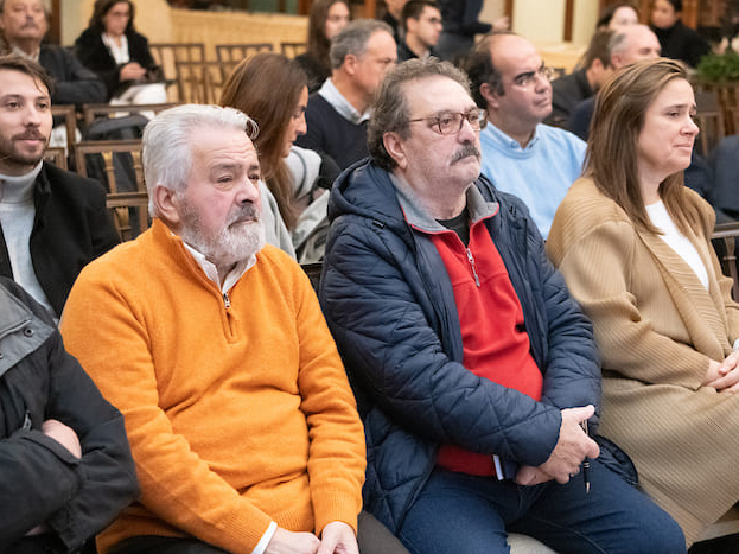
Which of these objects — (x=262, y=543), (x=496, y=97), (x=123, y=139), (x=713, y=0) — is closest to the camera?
(x=262, y=543)

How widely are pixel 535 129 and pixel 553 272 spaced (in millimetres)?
1189

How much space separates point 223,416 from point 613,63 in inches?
140

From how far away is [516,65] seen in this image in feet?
12.2

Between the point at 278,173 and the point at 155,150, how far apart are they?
3.47ft

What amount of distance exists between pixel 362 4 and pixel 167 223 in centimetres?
1121

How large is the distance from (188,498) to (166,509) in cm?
5

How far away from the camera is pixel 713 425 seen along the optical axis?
8.73 ft

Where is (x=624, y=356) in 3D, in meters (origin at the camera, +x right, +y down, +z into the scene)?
(0.56, 0.17, 2.79)

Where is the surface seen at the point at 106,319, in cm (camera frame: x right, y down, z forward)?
(-44, 7, 217)

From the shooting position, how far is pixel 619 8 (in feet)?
21.5

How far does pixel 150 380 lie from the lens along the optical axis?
217cm

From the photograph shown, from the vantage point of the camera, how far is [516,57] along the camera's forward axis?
373cm

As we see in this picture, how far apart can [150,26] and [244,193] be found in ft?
33.6

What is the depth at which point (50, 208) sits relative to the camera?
2952mm

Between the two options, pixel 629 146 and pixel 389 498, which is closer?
pixel 389 498

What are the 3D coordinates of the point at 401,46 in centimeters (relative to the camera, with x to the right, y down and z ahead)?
(18, -128, 716)

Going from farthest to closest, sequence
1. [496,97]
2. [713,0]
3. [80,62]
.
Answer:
1. [713,0]
2. [80,62]
3. [496,97]

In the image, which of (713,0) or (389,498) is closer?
(389,498)

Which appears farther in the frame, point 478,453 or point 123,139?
point 123,139

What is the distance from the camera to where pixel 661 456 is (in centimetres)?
269

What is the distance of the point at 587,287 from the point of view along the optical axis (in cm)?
284

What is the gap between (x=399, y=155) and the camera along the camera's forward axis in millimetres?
2664
